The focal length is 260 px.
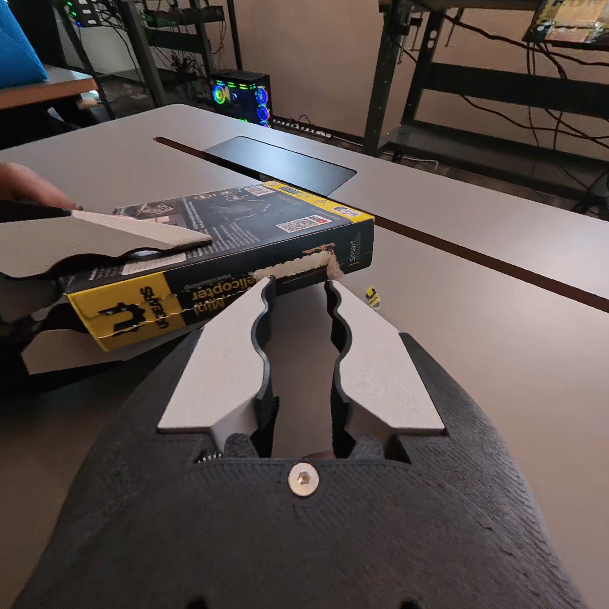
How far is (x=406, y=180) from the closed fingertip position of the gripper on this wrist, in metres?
0.324

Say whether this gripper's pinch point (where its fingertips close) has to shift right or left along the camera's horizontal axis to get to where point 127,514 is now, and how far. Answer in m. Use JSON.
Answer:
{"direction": "left", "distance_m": 0.030}

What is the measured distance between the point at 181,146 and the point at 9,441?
0.475m

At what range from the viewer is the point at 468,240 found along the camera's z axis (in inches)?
11.57

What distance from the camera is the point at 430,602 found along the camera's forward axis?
0.124 ft

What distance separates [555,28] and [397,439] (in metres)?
1.247

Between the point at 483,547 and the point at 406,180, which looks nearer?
the point at 483,547

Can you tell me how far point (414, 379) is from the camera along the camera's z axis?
0.253ft

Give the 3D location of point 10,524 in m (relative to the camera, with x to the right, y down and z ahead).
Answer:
(-0.155, 0.116, 0.135)

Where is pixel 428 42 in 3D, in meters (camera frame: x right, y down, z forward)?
(0.724, -1.521, 1.486)

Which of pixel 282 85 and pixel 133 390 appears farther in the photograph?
pixel 282 85

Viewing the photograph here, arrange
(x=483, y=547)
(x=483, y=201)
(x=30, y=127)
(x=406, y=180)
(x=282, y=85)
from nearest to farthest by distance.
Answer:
(x=483, y=547), (x=483, y=201), (x=406, y=180), (x=30, y=127), (x=282, y=85)

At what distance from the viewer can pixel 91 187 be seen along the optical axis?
0.359 m

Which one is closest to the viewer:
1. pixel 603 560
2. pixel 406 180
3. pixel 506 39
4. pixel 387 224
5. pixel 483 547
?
pixel 483 547

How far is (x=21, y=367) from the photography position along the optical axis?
0.133m

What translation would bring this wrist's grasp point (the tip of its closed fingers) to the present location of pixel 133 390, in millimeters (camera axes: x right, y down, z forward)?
(-120, 76, 28)

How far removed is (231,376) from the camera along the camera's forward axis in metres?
0.076

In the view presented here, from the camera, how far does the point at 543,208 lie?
33.6cm

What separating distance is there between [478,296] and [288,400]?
0.653 feet

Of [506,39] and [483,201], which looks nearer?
[483,201]

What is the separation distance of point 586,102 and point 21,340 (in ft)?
7.162

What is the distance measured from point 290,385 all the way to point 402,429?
5.05 inches

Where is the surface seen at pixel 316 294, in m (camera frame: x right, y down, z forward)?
(0.011, -0.009, 0.239)

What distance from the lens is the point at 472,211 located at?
1.087ft

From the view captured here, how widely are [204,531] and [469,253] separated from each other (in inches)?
12.68

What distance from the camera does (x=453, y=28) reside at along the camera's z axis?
144.2cm

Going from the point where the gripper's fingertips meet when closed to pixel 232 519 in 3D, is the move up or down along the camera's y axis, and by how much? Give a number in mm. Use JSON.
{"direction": "down", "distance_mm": 53}
